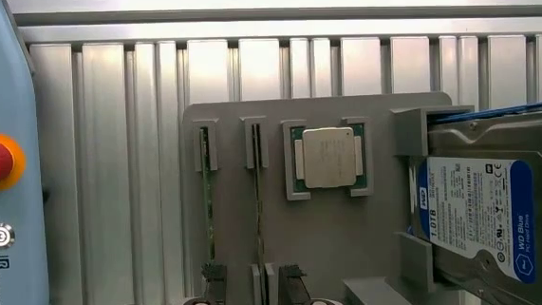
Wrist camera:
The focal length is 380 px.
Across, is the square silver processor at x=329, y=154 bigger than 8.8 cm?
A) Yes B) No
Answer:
B
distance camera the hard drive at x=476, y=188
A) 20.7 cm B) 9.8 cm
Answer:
A
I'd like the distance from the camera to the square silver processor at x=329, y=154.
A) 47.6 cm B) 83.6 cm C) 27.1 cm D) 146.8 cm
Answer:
C
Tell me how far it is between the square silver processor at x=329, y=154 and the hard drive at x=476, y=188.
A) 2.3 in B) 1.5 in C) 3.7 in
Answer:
C
